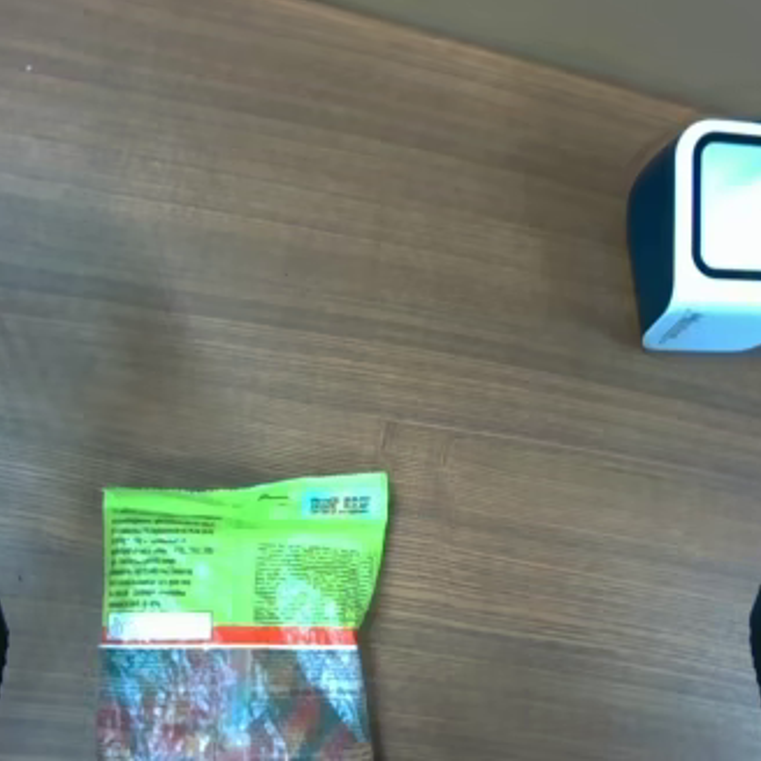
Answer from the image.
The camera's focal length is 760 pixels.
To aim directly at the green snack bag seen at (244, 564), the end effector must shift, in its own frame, down.
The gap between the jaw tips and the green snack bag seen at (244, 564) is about 28.4 cm.
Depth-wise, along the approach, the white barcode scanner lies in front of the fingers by 35.1 cm.
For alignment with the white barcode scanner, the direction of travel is right.
